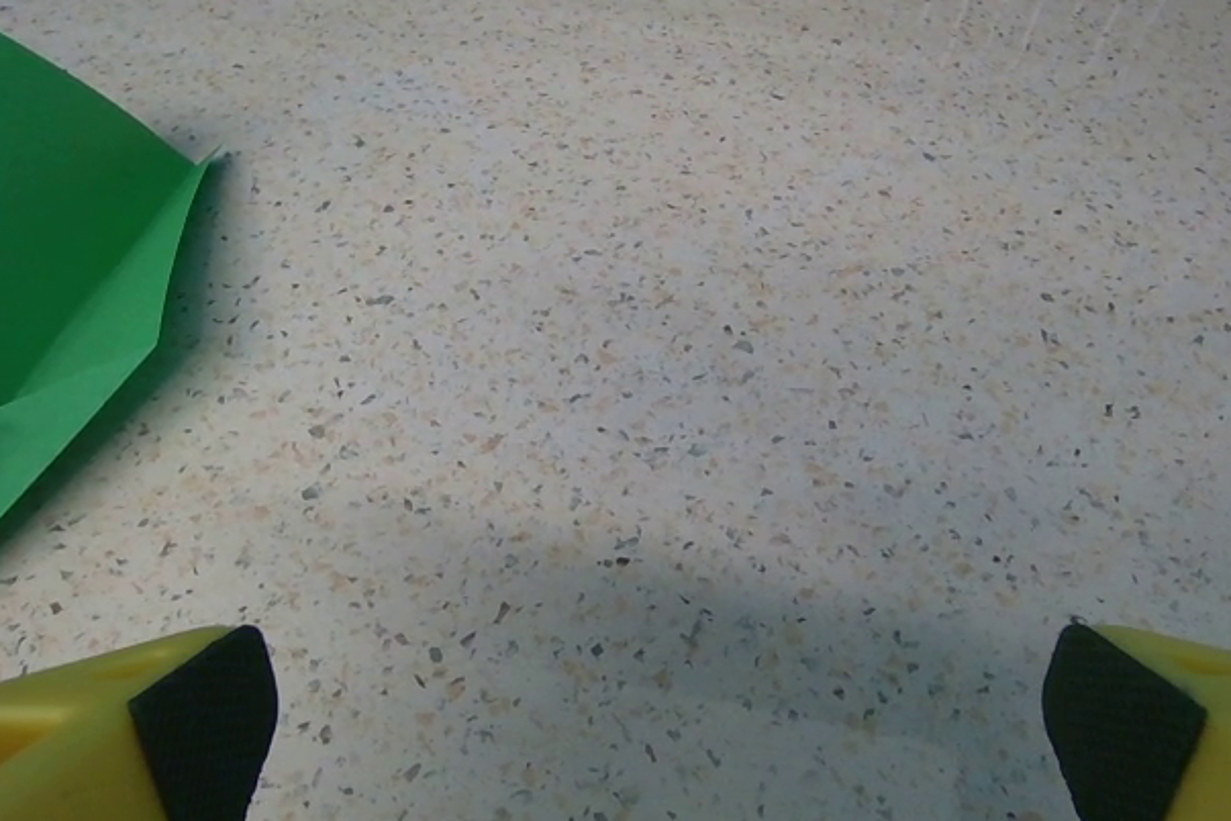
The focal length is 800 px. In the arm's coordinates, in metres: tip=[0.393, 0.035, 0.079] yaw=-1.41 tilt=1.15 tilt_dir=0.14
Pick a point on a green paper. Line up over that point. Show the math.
Green paper: pixel (92, 195)
Spot straight below the gripper: (645, 800)
Offset right in the picture ≈ -0.154 m
Offset up in the picture ≈ 0.146 m
Picture right, in the arm's axes = (cos(yaw), sin(yaw)) = (cos(-1.41), sin(-1.41)) = (0.160, -0.987)
Picture up, in the arm's axes = (-sin(yaw), cos(yaw)) = (0.987, 0.160)
Move = offset right × picture right + offset up × picture up = -0.154 × (0.160, -0.987) + 0.146 × (0.987, 0.160) = (0.119, 0.175) m
Target = tip + move = (0.393, 0.035) + (0.119, 0.175) = (0.512, 0.210) m
Distance to move = √(0.119² + 0.175²) = 0.212 m
Lined up already (within 0.02 m)? 0.212 ≥ 0.02, so no
